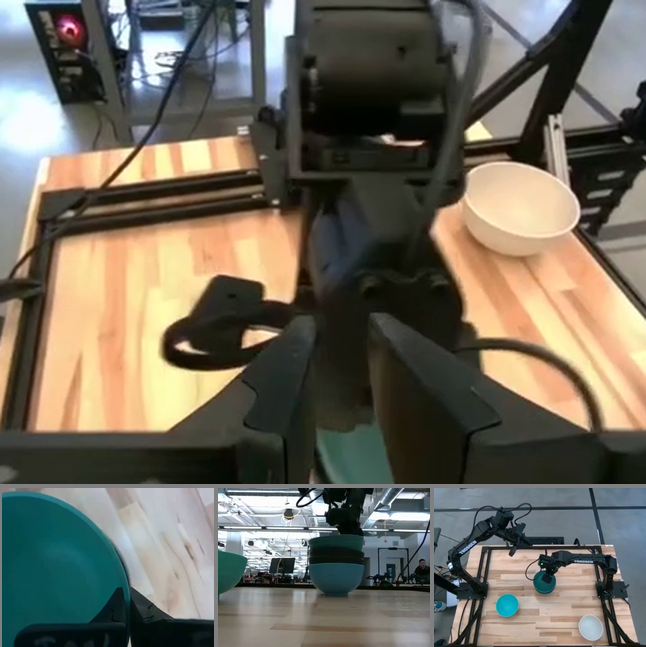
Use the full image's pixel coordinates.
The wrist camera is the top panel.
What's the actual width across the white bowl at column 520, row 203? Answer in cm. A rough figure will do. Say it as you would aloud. Sixteen centimetres
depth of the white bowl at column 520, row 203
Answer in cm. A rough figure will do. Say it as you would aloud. Sixty-nine centimetres
